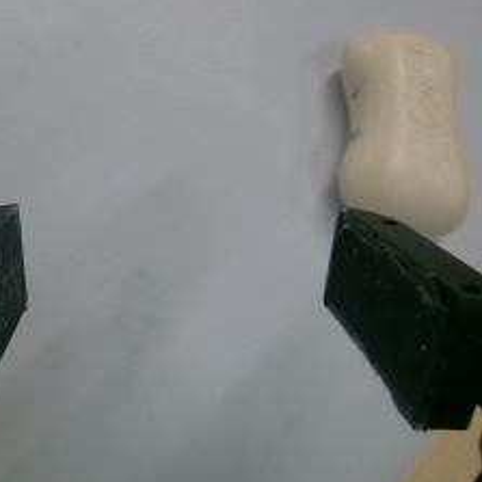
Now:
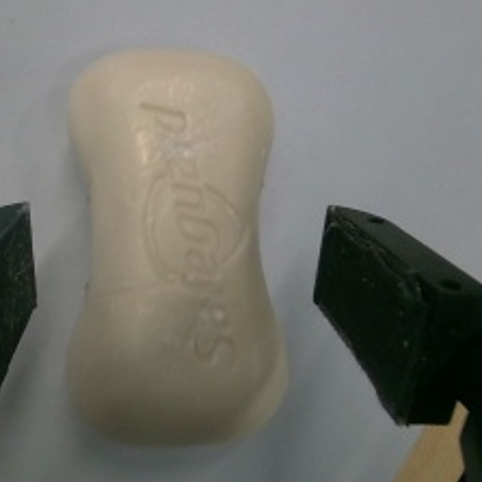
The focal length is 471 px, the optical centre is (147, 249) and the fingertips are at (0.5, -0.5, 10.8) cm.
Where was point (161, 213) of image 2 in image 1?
[413, 92]
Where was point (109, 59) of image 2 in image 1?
[374, 27]
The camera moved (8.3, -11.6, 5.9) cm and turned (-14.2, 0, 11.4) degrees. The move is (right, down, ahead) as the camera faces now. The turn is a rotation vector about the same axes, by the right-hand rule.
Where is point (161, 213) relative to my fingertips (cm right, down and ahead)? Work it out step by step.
In image 1: (413, 92)
Lens distortion: small
With the camera's turn undone = (413, 92) rotated by (14.2, 0, -11.4) degrees = (397, -112)
Shift in y = -112 − 213 = -325 px
Pixels from centre = -112 − 249 = -361 px
Depth = (focal length × move down − pixels from centre × move ahead) / shift = (471 × (-11.6) − (-361) × 5.9) / (-325) = (-5463.6 − (-2129.9)) / (-325) = -3333.7 / (-325) = 10.3 cm
Right of the camera = (x − centre x) × depth / focal length = (161 − 147) × 10.3 / 471 = 0.3 cm
Down from the camera = (y − centre y) × depth / focal length = (213 − 249) × 10.3 / 471 = -0.8 cm
From the fingertips = (right, down, depth) − fingertips = (0.3, -0.8, 10.3) − (0.5, -0.5, 10.8) = (-0.2, -0.3, -0.5) cm
Between the fingers? yes
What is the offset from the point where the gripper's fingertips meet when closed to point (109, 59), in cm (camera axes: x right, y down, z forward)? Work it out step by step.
In image 1: (374, 27)
Lens distortion: small
With the camera's turn undone = (374, 27) rotated by (14.2, 0, -11.4) degrees = (346, -190)
Shift in y = -190 − 59 = -249 px
Pixels from centre = -190 − 249 = -439 px
Depth = (focal length × move down − pixels from centre × move ahead) / shift = (471 × (-11.6) − (-439) × 5.9) / (-249) = (-5463.6 − (-2590.1)) / (-249) = -2873.5 / (-249) = 11.5 cm
Right of the camera = (x − centre x) × depth / focal length = (109 − 147) × 11.5 / 471 = -0.9 cm
Down from the camera = (y − centre y) × depth / focal length = (59 − 249) × 11.5 / 471 = -4.6 cm
From the fingertips = (right, down, depth) − fingertips = (-0.9, -4.6, 11.5) − (0.5, -0.5, 10.8) = (-1.4, -4.1, 0.7) cm
Between the fingers? no
